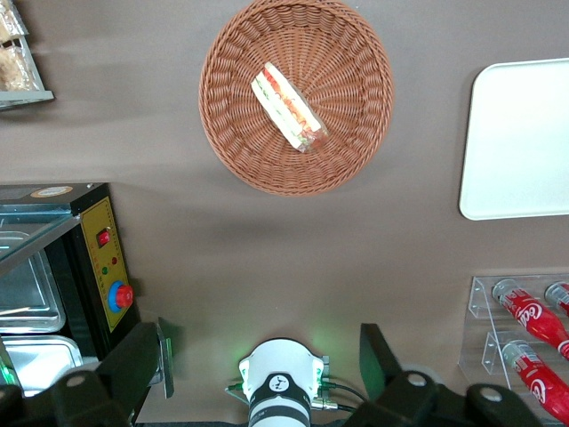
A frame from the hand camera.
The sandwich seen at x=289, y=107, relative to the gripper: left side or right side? Right
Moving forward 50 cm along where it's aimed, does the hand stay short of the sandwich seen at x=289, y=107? No
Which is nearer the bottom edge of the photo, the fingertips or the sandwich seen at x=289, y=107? The fingertips
